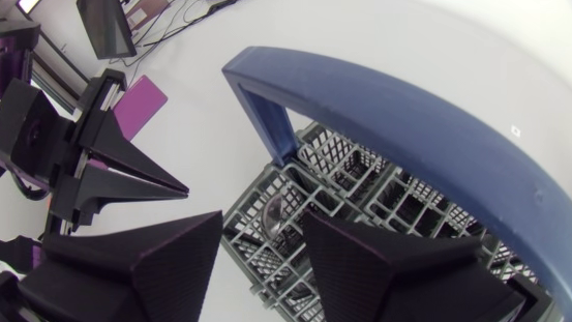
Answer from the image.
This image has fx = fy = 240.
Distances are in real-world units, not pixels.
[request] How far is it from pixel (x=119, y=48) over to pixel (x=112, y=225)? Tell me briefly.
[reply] 61.0 cm or so.
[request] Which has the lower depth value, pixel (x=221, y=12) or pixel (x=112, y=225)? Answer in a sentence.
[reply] Pixel (x=112, y=225) is closer to the camera.
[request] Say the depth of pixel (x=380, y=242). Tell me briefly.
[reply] 6.7 cm.
